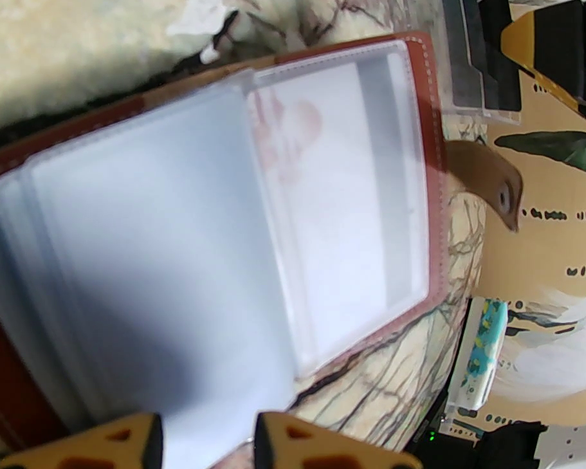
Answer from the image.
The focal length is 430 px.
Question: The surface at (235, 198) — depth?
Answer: 93 mm

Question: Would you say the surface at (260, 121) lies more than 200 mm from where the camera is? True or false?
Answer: false

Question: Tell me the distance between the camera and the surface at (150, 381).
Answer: 84 mm

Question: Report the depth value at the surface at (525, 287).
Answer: 611 mm

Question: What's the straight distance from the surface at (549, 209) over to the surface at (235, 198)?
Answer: 639 mm

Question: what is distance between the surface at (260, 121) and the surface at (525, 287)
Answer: 655 mm

